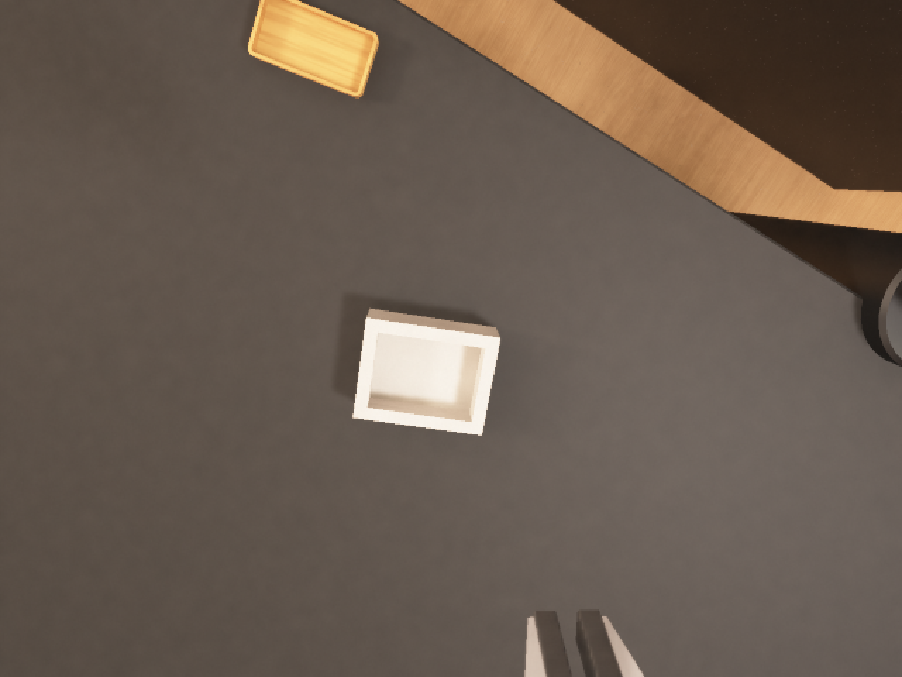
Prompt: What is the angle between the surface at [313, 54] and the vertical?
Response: 90°

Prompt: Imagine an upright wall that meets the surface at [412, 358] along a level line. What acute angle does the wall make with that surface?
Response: 90°

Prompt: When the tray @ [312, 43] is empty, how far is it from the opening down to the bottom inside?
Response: 0.8 cm

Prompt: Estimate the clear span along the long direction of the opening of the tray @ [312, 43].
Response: 6.4 cm

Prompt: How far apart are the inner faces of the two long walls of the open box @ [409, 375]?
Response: 5.1 cm

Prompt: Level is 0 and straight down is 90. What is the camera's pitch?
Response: 75°

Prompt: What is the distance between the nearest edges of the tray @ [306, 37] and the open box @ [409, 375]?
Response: 13.0 cm

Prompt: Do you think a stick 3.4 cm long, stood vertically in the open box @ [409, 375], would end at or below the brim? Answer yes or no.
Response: No

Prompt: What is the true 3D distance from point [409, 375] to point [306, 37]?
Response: 21.5 cm

